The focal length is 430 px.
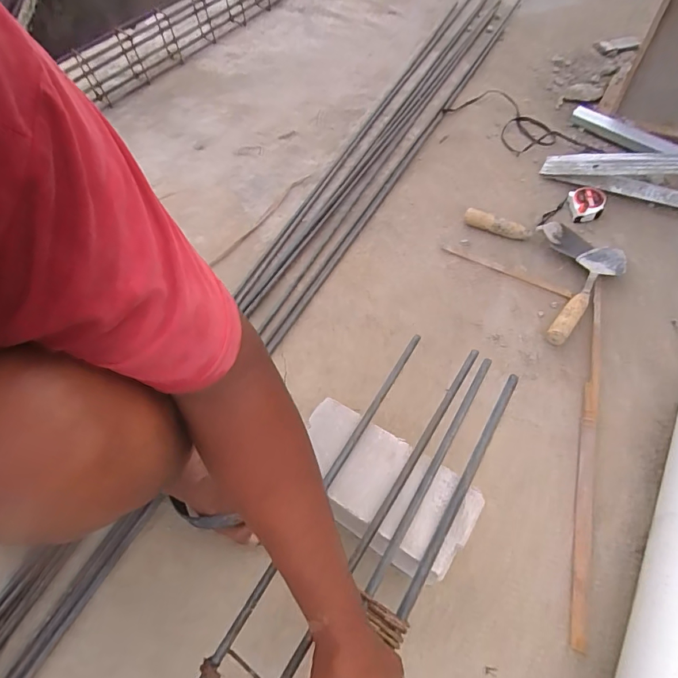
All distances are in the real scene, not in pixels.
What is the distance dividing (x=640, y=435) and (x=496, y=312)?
0.988 feet

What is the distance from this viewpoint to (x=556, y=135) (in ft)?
3.434

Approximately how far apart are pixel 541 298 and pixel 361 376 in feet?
1.257

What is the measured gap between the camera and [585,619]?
55.2 cm

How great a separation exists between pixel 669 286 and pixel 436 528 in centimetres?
72.0

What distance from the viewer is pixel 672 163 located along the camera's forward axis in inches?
31.42

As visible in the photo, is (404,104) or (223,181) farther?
(404,104)

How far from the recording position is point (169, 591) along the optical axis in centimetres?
59.2

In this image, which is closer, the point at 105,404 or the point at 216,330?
the point at 105,404

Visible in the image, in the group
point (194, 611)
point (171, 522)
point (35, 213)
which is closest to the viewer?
point (35, 213)

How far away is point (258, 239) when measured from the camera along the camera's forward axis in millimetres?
971

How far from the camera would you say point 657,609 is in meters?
0.497

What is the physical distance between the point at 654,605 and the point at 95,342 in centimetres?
65.0

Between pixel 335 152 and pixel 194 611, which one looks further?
pixel 335 152

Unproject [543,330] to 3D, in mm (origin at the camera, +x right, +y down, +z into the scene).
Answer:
(378, -16, 789)

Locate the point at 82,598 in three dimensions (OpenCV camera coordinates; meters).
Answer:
(-0.363, 0.367, 0.604)

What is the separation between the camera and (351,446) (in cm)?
48.8

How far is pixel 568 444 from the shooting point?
679 mm

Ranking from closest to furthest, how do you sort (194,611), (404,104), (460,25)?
(194,611)
(404,104)
(460,25)

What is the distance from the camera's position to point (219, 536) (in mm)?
635

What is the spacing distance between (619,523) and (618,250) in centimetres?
52.5

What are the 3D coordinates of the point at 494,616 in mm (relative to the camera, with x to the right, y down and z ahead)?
(207, 369, 568)

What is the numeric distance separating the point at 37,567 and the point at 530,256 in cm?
101.0
